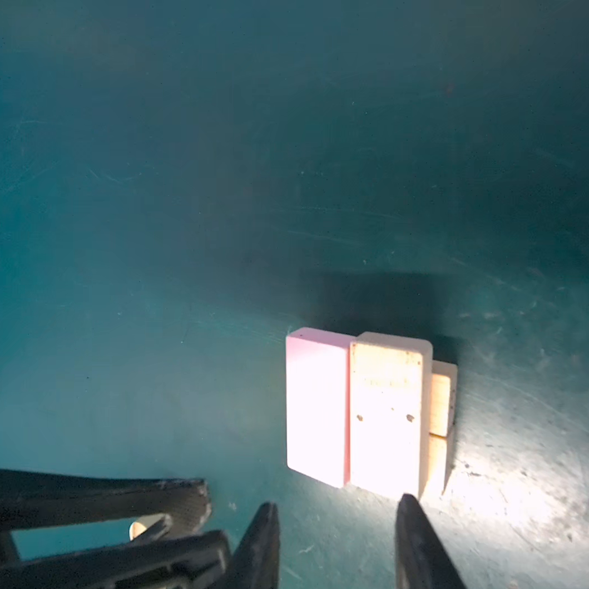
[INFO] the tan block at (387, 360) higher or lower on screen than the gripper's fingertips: higher
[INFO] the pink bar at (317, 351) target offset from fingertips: 0.002 m to the left, 0.004 m up, 0.068 m forward
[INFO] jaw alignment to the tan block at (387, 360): 0.024 m to the right, 0.009 m up
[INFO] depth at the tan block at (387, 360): 0.138 m
